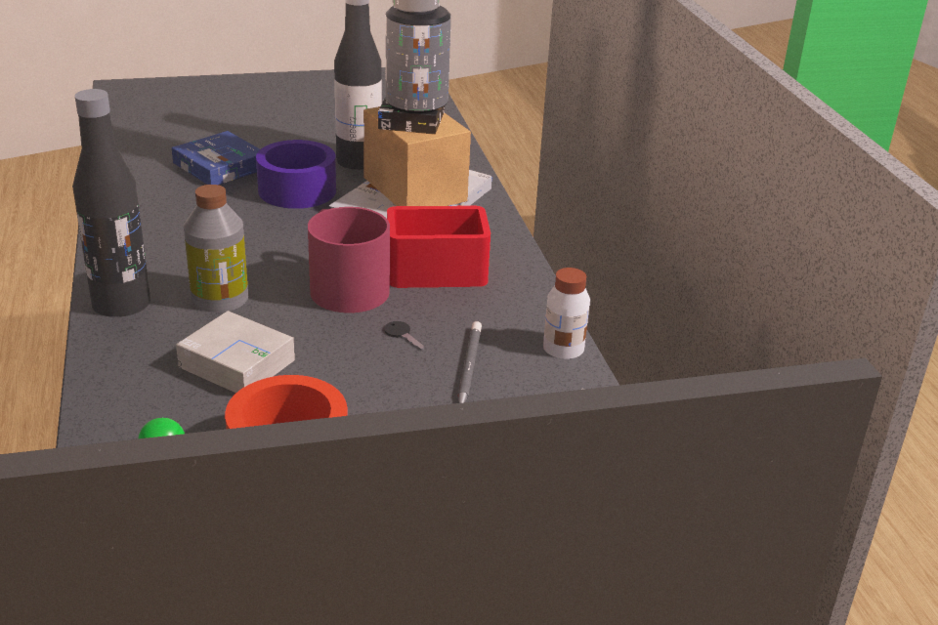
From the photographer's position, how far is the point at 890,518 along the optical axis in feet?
7.372

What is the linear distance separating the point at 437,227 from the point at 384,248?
0.119 meters

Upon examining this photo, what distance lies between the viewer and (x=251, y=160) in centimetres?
145.4

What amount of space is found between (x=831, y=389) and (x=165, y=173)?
1010 mm

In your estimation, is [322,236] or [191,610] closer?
[191,610]

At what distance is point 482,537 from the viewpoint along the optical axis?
67.9cm

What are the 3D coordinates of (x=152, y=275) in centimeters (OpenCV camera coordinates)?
(-34.6, -4.0, 124.2)

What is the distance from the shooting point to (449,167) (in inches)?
52.95

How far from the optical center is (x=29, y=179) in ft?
10.936

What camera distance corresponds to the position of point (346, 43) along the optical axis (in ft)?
4.630

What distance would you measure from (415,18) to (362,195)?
0.236 metres

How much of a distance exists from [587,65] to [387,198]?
1.567 ft

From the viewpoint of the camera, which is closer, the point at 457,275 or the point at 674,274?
the point at 457,275

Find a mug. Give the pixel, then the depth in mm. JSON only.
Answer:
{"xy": [349, 266], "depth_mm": 1165}

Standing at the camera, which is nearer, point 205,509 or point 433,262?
point 205,509

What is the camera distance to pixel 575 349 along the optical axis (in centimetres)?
113.8

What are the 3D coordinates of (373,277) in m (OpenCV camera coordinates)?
(-0.100, -0.036, 1.184)

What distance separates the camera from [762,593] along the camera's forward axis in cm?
77.0
